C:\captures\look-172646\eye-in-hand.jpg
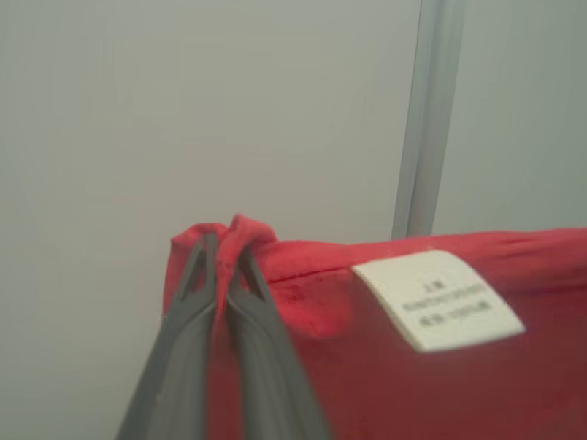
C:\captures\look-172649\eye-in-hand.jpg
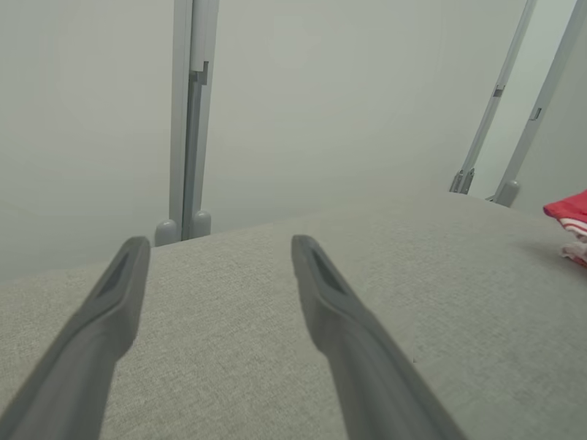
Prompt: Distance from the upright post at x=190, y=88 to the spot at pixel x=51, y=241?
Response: 32.0 centimetres

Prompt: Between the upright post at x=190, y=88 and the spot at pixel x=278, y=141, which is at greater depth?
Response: The spot at pixel x=278, y=141

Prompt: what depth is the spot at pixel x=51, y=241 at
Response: 47.7 centimetres

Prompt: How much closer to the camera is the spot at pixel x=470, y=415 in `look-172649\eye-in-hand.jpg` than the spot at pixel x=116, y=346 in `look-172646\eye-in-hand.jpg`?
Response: 18.2 centimetres

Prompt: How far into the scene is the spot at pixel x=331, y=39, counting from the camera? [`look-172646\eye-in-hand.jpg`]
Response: 40.9 centimetres

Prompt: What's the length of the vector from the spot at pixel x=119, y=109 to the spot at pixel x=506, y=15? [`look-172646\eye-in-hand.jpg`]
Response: 49.2 centimetres

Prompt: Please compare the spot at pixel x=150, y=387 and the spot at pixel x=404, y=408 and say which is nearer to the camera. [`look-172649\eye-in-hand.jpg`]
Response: The spot at pixel x=404, y=408

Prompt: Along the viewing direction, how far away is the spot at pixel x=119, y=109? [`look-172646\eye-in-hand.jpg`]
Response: 33.6 centimetres

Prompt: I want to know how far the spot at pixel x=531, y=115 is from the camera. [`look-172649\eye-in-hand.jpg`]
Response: 111.0 centimetres

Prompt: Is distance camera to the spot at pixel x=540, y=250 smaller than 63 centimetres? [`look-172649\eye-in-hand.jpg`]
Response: Yes

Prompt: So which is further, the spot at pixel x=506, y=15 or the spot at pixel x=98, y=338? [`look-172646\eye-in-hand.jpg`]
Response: The spot at pixel x=506, y=15

